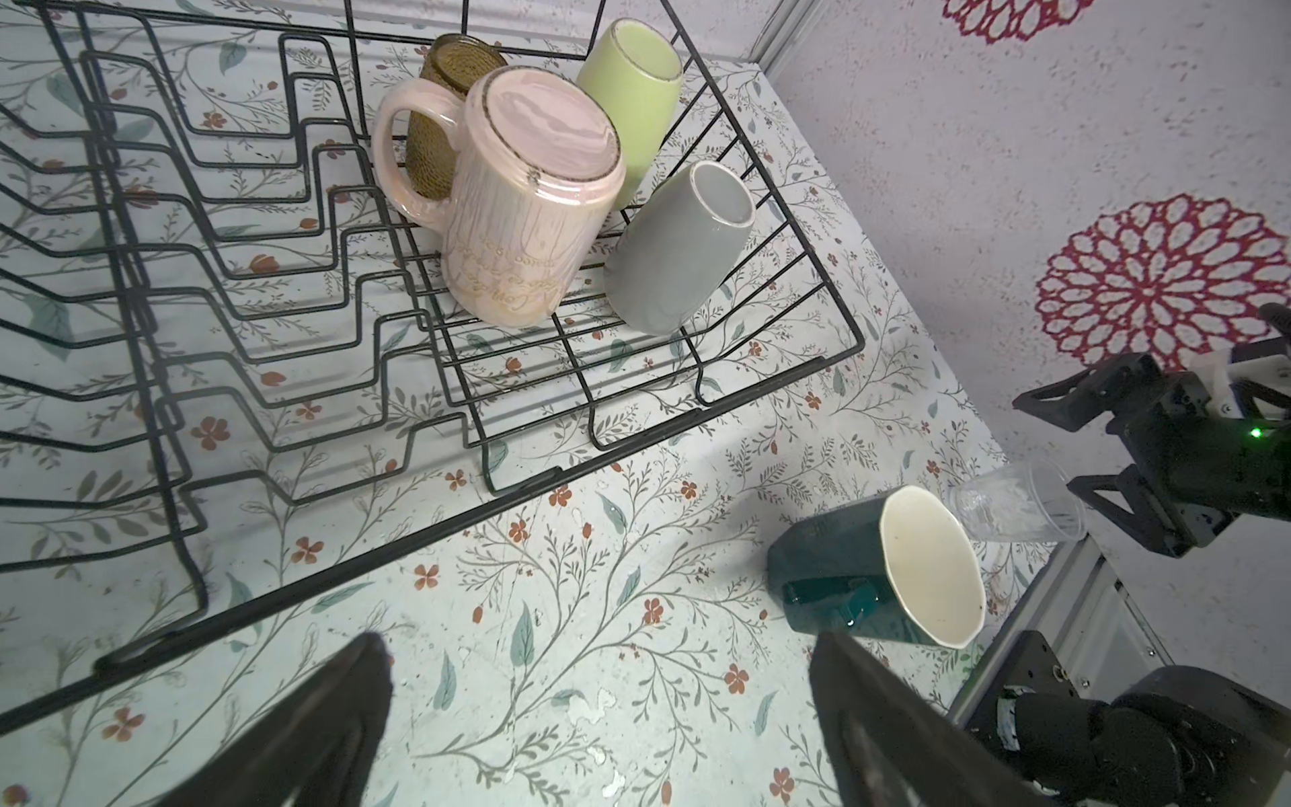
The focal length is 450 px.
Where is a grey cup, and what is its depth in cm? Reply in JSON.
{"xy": [670, 261], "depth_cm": 30.6}
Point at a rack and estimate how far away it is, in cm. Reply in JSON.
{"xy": [226, 304], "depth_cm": 26.9}
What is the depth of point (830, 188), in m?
0.617
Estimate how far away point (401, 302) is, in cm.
31.2
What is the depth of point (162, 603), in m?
0.212
